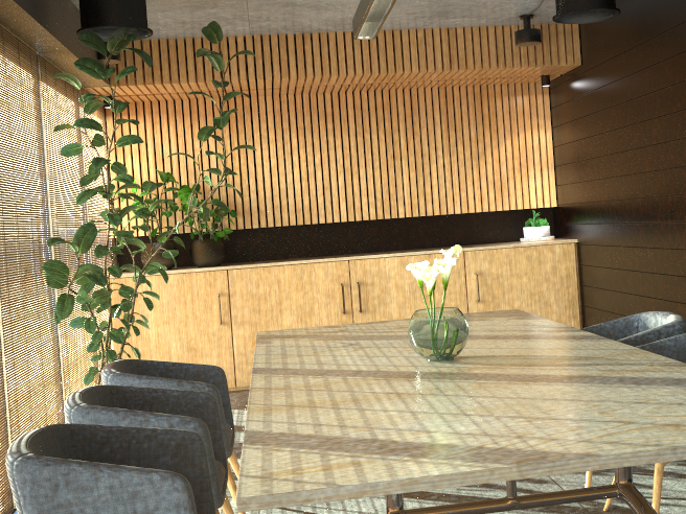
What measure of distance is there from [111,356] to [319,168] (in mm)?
3600

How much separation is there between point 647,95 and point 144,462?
562 centimetres

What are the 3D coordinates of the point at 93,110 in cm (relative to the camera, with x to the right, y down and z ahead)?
(-194, -115, 740)

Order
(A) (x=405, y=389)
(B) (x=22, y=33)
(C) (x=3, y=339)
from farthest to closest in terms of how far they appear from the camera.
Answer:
(B) (x=22, y=33) > (C) (x=3, y=339) > (A) (x=405, y=389)

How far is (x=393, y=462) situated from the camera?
2650 mm

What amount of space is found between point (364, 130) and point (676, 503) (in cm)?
619

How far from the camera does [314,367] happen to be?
180 inches

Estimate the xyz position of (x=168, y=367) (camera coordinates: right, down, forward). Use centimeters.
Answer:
(-101, 64, 553)

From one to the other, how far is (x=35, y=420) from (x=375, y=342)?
2.56 metres

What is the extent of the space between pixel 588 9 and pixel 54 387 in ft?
15.8

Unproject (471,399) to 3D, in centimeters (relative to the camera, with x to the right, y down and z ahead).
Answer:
(48, 53, 344)

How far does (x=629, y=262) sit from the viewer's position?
8406mm

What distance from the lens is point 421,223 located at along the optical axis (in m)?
10.5

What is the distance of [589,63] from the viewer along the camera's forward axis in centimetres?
902

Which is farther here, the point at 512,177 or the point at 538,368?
the point at 512,177

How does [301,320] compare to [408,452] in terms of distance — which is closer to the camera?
[408,452]

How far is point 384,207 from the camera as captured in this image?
10256 mm

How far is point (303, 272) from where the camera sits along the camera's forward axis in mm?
9600

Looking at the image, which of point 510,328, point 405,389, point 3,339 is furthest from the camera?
point 3,339

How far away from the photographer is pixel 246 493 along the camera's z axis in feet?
8.12

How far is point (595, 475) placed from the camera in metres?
5.50

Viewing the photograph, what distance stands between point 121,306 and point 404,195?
3.75 metres

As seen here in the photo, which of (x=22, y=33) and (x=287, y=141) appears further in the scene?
(x=287, y=141)
